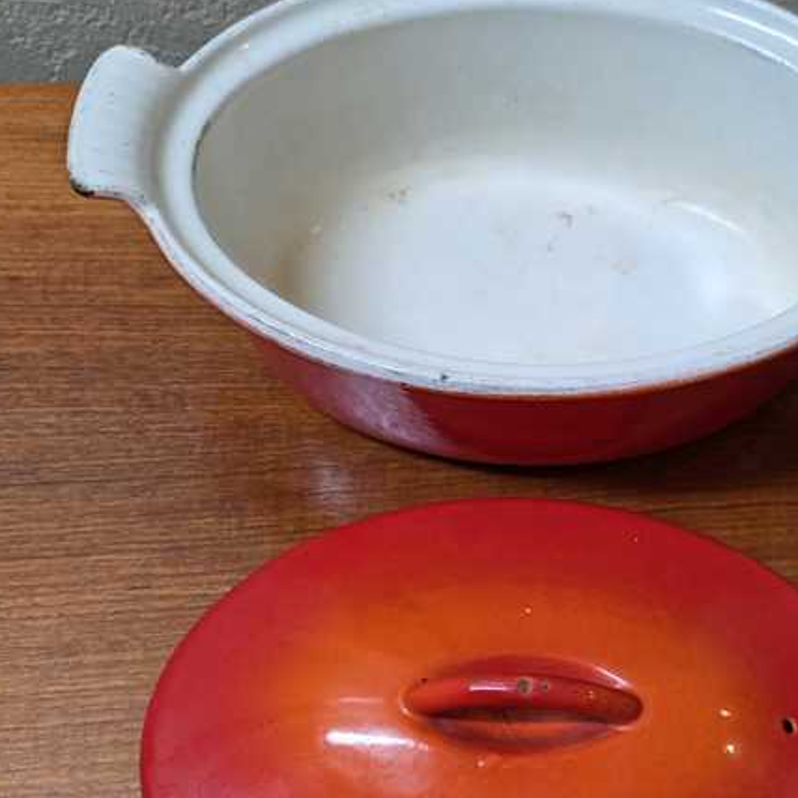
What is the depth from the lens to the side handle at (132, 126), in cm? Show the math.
Opposite edges: (138, 48), (102, 197)
Physical span across the line of sight ≈ 5.7 cm
Span in pixels = √((138 − 102)² + (197 − 48)²) = 153 px
Focal length ≈ 1240 px
Distance = focal length × physical span ÷ span in pixels = 1240 × 5.7 ÷ 153 = 46.2 cm
